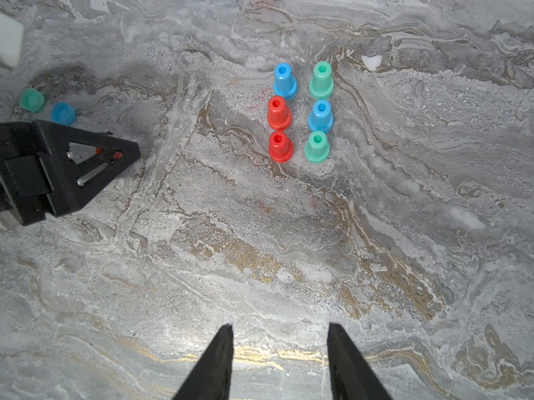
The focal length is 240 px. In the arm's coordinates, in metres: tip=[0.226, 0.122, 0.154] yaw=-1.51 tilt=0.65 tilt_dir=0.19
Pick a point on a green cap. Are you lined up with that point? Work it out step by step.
Green cap: pixel (31, 99)
Going straight down, the gripper lands at: (297, 285)
Offset right in the picture: about -0.327 m
Offset up in the picture: about 0.199 m
Picture right, in the arm's axes = (cos(yaw), sin(yaw)) = (cos(-1.51), sin(-1.51)) = (0.061, -0.998)
Picture up, in the arm's axes = (-sin(yaw), cos(yaw)) = (0.998, 0.061)
Move = offset right * picture right + offset up * picture up = -0.327 * (0.061, -0.998) + 0.199 * (0.998, 0.061) = (0.179, 0.338) m
New position = tip + move = (0.226, 0.122) + (0.179, 0.338) = (0.405, 0.460) m
Distance to move = sqrt(0.179^2 + 0.338^2) = 0.382 m
Lined up (within 0.02 m)? 0.382 >= 0.02, so no
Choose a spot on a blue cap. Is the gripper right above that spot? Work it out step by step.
Blue cap: pixel (62, 112)
Going straight down, the gripper lands at: (297, 285)
Offset right in the picture: about -0.282 m
Offset up in the picture: about 0.181 m
Picture right, in the arm's axes = (cos(yaw), sin(yaw)) = (cos(-1.51), sin(-1.51)) = (0.061, -0.998)
Picture up, in the arm's axes = (-sin(yaw), cos(yaw)) = (0.998, 0.061)
Move = offset right * picture right + offset up * picture up = -0.282 * (0.061, -0.998) + 0.181 * (0.998, 0.061) = (0.163, 0.292) m
New position = tip + move = (0.226, 0.122) + (0.163, 0.292) = (0.389, 0.414) m
Distance to move = sqrt(0.163^2 + 0.292^2) = 0.334 m
Lined up (within 0.02 m)? 0.334 >= 0.02, so no
